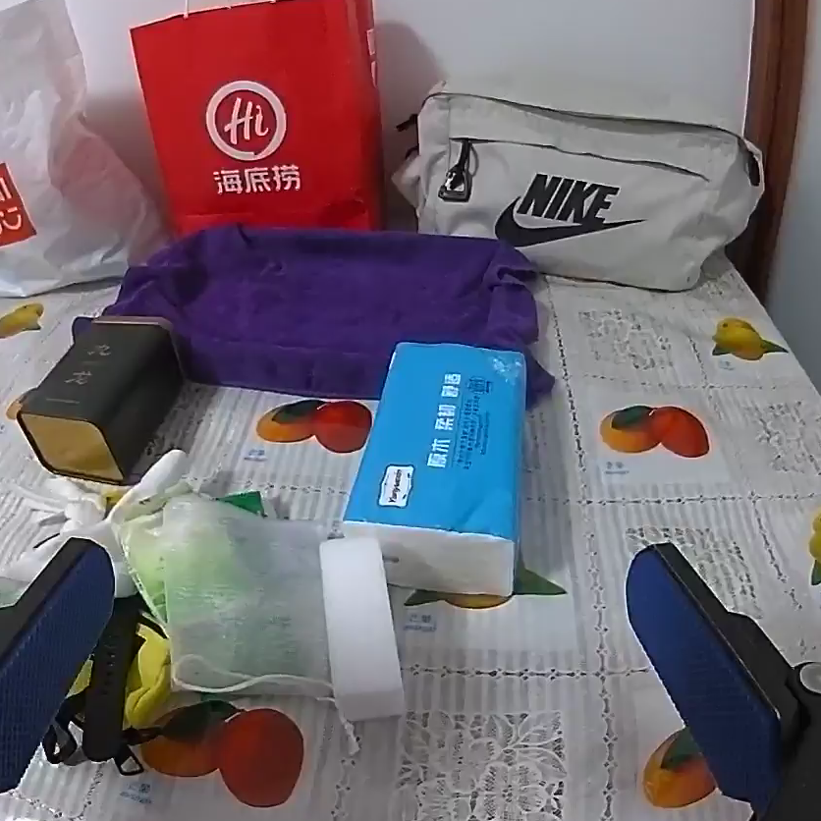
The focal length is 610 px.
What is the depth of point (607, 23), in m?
0.58
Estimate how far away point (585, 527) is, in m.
0.34
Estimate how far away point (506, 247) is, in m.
0.56
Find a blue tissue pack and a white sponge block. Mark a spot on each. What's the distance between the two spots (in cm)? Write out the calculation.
Blue tissue pack: pixel (443, 451), depth ≈ 32.5 cm
White sponge block: pixel (359, 618), depth ≈ 25.5 cm
Gap in the image plane ≈ 8.0 cm
Depth gap = 32.5 − 25.5 = 7.0 cm
Straight-line distance = √(gap in the image plane² + depth gap²) = √(8.0² + 7.0²) = 10.6 cm
